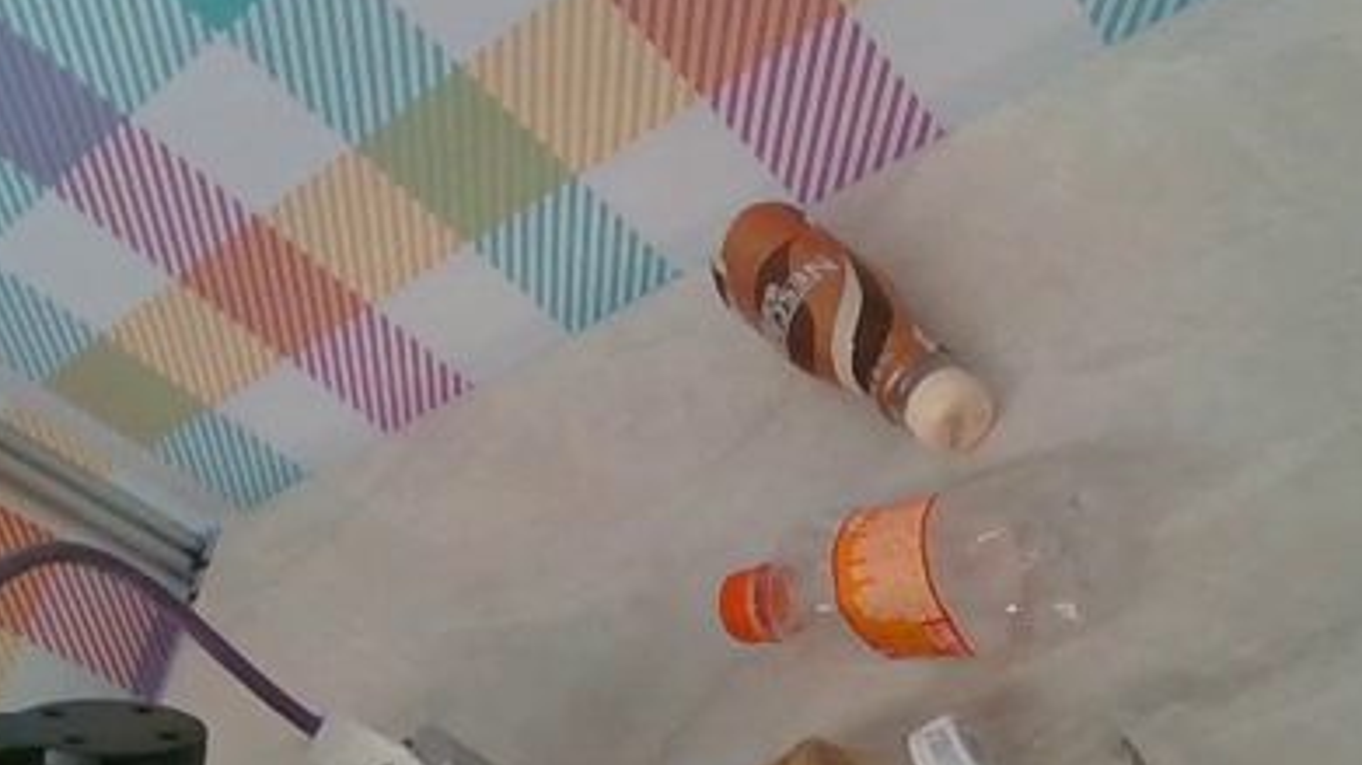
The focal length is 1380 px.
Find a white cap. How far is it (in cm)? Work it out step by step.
Position in the image: (955, 413)
Edges: (921, 440), (981, 380)
Span in pixels = sqrt((981 - 921)**2 + (440 - 380)**2) = 85 px
Real span ~ 3.3 cm
Depth = focal length * real span / span in pixels = 1380 * 3.3 / 85 = 53.6 cm
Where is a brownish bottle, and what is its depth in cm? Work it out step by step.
Position in the image: (836, 319)
Edges: (821, 379), (892, 284)
Span in pixels = sqrt((892 - 821)**2 + (379 - 284)**2) = 119 px
Real span ~ 5.0 cm
Depth = focal length * real span / span in pixels = 1380 * 5.0 / 119 = 58.0 cm
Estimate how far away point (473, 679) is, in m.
0.705
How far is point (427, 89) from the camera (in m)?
0.702
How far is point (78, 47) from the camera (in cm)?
70.7
